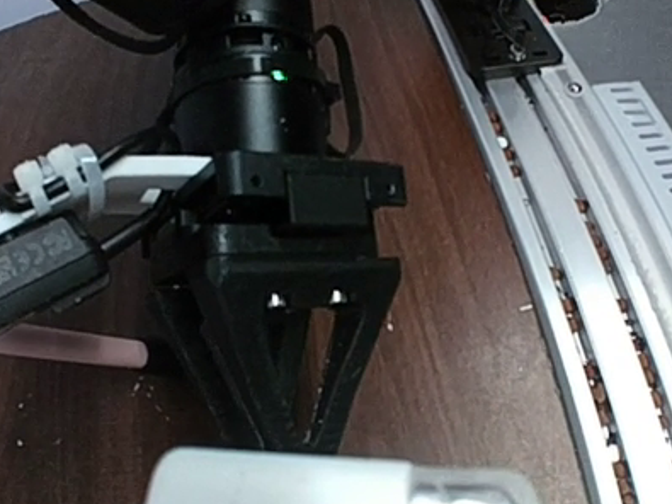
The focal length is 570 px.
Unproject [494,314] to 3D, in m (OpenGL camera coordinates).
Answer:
(0.078, -0.031, -0.274)

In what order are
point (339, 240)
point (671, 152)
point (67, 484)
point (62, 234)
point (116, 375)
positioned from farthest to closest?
1. point (671, 152)
2. point (116, 375)
3. point (67, 484)
4. point (339, 240)
5. point (62, 234)

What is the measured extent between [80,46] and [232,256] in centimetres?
41.5

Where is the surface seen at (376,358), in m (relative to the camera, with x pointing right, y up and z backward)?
(0.019, -0.050, -0.269)

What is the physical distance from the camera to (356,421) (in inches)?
9.93

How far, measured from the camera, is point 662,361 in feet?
0.801

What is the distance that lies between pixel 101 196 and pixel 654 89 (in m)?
0.356

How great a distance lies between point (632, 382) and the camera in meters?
0.242

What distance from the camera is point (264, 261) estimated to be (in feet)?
0.521

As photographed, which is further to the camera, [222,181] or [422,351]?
[422,351]

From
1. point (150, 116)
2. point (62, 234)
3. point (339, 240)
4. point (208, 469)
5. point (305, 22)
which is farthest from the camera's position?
point (150, 116)

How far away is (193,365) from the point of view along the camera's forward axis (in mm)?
204

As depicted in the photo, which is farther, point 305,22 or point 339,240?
point 305,22

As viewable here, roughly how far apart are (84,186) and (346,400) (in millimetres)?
105

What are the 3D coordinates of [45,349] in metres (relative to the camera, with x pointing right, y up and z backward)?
(-0.118, -0.040, -0.211)

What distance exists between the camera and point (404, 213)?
12.37 inches

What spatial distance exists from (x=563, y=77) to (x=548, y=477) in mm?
261

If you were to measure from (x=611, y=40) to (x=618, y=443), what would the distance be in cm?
29.6

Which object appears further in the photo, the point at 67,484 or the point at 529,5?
the point at 529,5

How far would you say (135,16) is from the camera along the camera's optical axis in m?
0.163

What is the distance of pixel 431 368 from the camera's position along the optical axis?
0.861 ft

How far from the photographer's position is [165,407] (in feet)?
0.874

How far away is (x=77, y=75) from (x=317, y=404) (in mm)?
388
